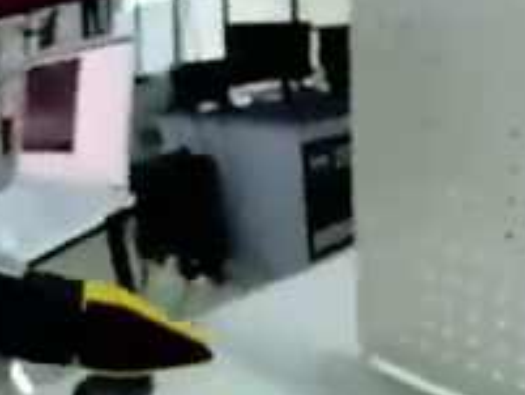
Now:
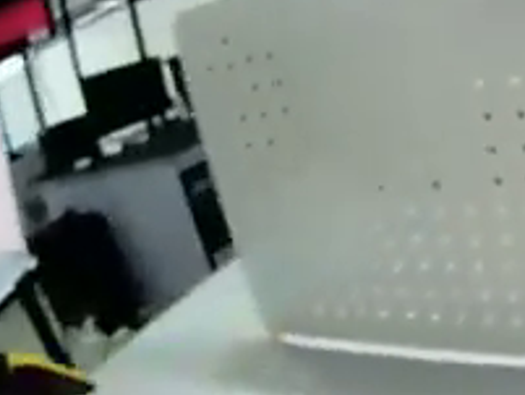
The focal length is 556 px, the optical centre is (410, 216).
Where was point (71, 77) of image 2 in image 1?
[218, 20]
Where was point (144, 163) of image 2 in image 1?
[271, 123]
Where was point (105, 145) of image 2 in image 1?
[235, 95]
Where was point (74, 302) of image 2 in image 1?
[161, 239]
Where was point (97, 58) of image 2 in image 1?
[248, 9]
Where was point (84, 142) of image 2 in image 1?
[215, 86]
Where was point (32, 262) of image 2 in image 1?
[129, 199]
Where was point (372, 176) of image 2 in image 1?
[514, 223]
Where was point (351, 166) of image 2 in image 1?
[495, 205]
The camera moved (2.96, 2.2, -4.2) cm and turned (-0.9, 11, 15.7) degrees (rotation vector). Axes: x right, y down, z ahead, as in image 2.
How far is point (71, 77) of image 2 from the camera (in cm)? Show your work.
In image 1: (218, 20)
Lens distortion: too large to triangulate
Depth ~ 456.2 cm
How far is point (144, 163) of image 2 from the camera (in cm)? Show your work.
In image 1: (271, 123)
Lens distortion: too large to triangulate
Depth ~ 231.4 cm
